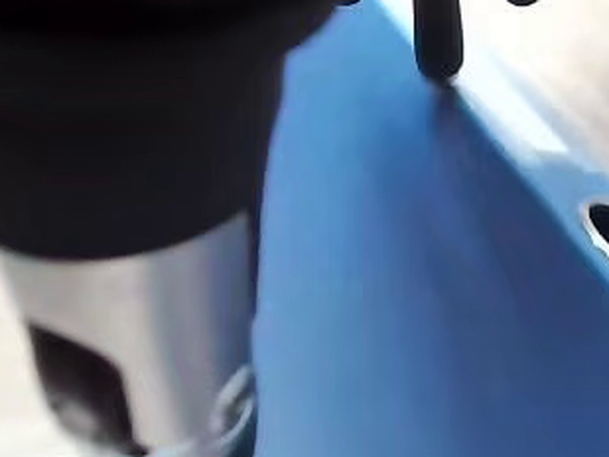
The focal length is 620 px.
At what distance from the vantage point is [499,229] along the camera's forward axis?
114 millimetres

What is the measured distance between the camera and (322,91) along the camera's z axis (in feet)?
0.56

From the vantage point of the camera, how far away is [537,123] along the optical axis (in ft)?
0.43

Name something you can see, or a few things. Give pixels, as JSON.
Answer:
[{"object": "blue folder", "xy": [444, 337]}]

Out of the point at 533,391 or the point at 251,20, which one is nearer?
the point at 251,20

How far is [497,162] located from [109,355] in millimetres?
77

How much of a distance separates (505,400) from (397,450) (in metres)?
0.03

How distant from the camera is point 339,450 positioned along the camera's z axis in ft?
0.49

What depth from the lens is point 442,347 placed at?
0.12 metres

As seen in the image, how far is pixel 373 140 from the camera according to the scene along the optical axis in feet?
0.49

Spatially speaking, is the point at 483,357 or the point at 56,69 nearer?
the point at 56,69

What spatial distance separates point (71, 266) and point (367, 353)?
0.08 meters

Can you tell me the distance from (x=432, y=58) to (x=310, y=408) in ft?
0.30

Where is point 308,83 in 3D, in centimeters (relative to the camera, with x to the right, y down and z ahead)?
(0.1, -4.1, 17.6)

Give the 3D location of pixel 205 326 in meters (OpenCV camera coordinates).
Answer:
(-0.011, 0.011, 0.078)

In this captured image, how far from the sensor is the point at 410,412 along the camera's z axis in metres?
0.13

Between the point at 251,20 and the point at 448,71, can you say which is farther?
the point at 448,71

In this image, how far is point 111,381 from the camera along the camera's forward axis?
0.08 meters
